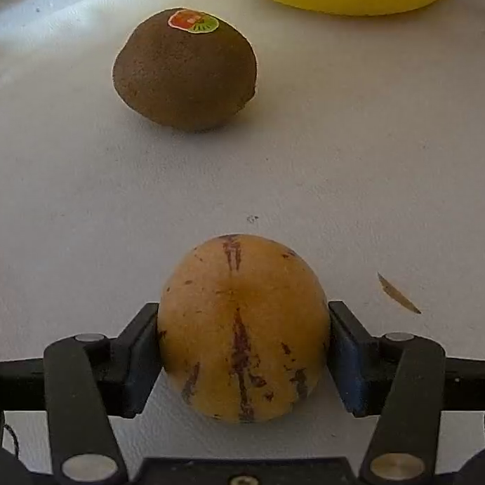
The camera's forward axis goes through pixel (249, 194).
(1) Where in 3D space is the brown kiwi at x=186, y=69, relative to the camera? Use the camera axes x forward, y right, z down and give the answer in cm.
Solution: (21.3, -2.4, -5.0)
